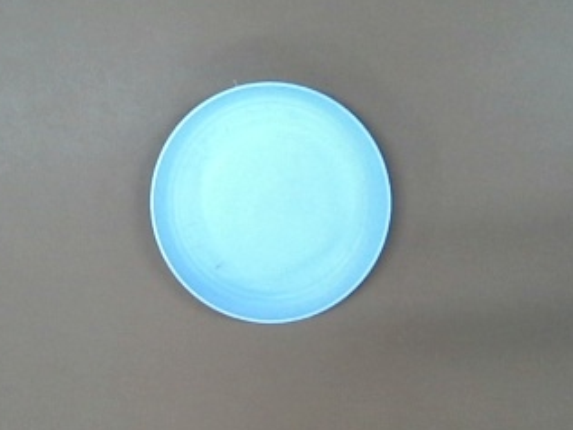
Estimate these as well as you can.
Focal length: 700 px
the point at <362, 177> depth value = 23.1 inches.
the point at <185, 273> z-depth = 23.3 inches.
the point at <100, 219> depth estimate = 24.0 inches.
